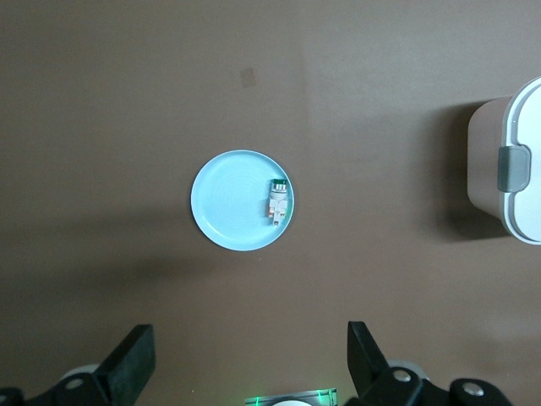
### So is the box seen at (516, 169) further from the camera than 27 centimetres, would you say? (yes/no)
yes

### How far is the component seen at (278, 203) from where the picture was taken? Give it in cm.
57.0 centimetres

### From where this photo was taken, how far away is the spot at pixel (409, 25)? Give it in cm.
54.5 centimetres

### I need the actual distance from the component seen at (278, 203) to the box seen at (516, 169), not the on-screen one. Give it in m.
0.354 metres

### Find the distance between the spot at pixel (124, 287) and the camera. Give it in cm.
62.9 centimetres

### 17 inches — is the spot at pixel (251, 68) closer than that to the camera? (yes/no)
no

